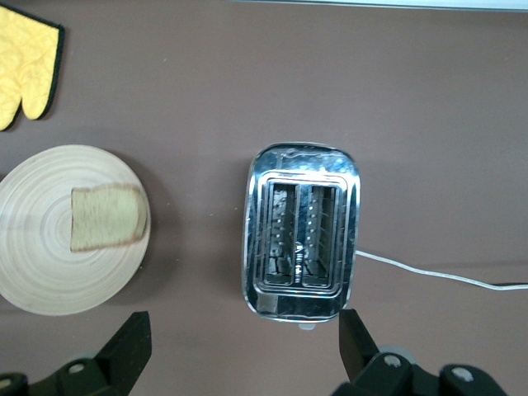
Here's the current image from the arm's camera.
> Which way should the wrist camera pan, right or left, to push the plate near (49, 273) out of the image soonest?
right
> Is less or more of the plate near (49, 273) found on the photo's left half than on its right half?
more
